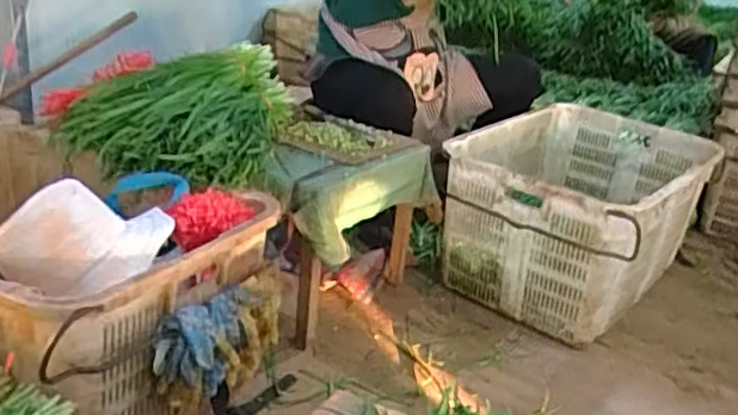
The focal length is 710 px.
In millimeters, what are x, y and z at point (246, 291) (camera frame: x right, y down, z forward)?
(-186, 128, 1081)

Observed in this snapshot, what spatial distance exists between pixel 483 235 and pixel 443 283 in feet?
0.634

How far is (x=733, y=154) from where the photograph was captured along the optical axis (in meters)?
1.987

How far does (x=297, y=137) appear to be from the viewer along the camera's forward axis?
4.591 ft

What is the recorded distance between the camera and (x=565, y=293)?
4.889 ft

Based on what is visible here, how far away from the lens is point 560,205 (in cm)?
140.5

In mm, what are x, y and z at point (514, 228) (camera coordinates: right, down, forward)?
(312, 45, 1507)

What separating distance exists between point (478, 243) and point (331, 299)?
0.354 m

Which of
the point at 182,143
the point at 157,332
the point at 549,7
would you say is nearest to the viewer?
the point at 157,332

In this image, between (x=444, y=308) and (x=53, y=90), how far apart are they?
0.965 meters

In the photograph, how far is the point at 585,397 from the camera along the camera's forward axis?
1378mm

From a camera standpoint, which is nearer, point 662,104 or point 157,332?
point 157,332

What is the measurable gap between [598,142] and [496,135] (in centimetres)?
37.7

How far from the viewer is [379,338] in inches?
57.43

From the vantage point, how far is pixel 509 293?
1.577 meters

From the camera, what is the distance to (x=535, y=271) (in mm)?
1513

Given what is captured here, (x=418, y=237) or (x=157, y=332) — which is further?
(x=418, y=237)

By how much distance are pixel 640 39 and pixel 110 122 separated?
74.56 inches

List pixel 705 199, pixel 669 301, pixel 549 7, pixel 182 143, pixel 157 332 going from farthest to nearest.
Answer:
1. pixel 549 7
2. pixel 705 199
3. pixel 669 301
4. pixel 182 143
5. pixel 157 332

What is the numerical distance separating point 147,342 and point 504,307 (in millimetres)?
874

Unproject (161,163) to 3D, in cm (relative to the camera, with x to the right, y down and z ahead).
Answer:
(-34.1, -7.2, 117.0)

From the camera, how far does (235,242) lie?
104.8cm

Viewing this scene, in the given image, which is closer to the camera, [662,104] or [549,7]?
[662,104]
